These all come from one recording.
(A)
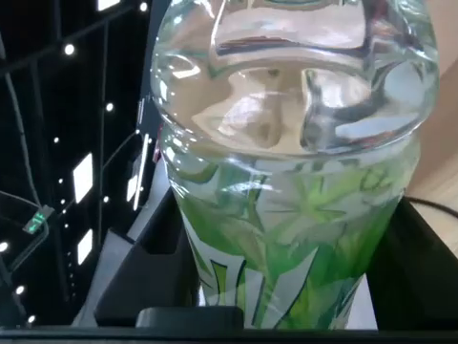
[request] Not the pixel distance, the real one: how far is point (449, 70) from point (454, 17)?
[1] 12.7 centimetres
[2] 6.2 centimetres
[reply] 2
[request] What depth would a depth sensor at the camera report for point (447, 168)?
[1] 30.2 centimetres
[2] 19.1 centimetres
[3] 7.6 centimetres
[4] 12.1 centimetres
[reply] 1
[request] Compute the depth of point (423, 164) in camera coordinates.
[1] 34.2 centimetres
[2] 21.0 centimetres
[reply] 1
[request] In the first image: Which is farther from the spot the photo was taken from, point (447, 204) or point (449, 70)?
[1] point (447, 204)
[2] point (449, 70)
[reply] 2
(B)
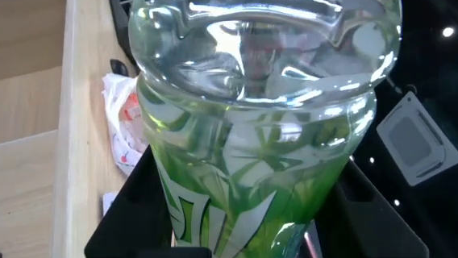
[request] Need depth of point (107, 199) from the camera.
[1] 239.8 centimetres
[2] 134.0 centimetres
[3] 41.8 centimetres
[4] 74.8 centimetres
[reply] 3
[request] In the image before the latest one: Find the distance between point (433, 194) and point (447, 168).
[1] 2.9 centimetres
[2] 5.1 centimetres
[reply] 1
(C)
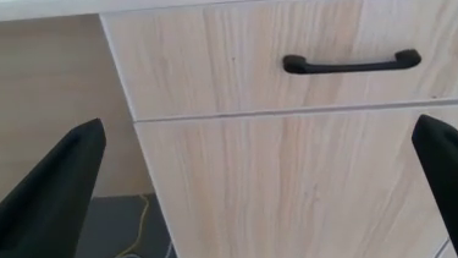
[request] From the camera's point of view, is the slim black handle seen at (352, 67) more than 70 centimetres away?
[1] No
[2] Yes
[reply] 1
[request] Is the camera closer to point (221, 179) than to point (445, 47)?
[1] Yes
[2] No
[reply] 2
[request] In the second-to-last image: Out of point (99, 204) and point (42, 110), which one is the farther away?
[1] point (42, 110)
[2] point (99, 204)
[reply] 1
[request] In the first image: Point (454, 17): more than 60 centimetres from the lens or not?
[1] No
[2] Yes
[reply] 1
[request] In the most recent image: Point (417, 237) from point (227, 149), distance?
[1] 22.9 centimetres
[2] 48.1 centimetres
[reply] 2
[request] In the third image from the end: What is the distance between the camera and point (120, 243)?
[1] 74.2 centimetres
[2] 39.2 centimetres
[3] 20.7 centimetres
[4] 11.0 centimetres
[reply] 1
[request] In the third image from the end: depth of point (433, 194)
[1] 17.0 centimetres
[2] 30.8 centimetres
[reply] 2
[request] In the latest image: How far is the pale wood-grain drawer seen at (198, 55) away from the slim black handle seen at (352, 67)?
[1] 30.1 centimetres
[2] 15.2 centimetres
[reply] 2
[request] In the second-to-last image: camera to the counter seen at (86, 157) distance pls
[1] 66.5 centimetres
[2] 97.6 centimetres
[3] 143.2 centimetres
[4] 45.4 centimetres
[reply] 4
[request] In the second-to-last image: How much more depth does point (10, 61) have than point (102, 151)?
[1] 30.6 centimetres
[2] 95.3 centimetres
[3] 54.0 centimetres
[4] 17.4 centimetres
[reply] 3
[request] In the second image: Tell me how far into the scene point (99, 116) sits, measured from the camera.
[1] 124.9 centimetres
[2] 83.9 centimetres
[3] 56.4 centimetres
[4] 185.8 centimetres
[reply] 3
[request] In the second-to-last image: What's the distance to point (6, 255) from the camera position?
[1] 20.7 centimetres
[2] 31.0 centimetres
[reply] 2
